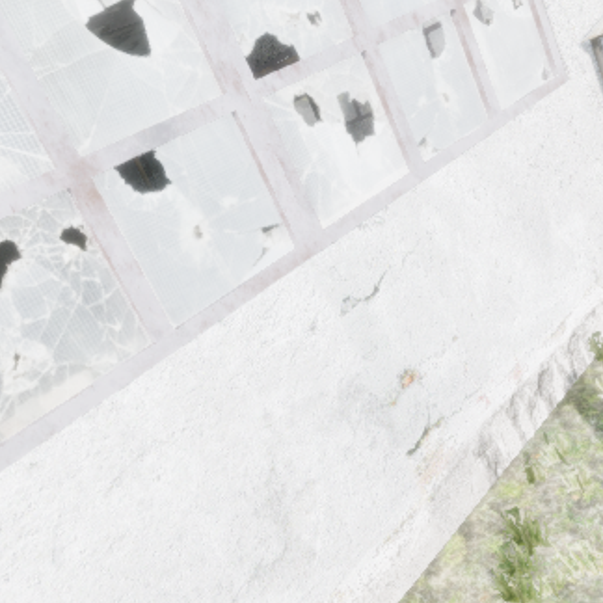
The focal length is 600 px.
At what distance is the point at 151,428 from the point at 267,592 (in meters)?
1.44

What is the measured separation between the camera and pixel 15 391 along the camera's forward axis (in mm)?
9026

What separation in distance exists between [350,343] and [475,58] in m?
3.07

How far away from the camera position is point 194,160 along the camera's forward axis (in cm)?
2804

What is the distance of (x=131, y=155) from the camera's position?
3569 millimetres

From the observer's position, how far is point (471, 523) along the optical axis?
5223 millimetres

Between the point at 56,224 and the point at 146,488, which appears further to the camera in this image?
the point at 56,224

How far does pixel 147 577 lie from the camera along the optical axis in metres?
3.53

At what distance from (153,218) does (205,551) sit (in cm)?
938

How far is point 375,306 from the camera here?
4.73 metres

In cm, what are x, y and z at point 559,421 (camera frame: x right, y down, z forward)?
(244, 114, 597)

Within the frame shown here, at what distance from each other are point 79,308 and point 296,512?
56.0ft

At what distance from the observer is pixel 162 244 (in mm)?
12299

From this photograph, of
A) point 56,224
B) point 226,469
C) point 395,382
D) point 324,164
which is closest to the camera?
point 226,469

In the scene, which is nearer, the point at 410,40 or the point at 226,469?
the point at 226,469

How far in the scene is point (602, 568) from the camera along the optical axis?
14.2 ft

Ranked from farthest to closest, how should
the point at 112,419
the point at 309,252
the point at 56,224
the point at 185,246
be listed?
the point at 56,224
the point at 185,246
the point at 309,252
the point at 112,419

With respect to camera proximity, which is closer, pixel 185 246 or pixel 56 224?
pixel 185 246

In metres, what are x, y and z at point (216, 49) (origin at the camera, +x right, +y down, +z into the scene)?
(-0.59, -1.71, 3.96)

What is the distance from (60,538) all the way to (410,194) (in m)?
3.61

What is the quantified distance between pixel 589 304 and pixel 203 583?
4.97 m

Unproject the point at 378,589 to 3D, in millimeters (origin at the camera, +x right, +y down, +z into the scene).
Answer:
(567, 2190, 4665)

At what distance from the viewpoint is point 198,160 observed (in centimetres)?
2817
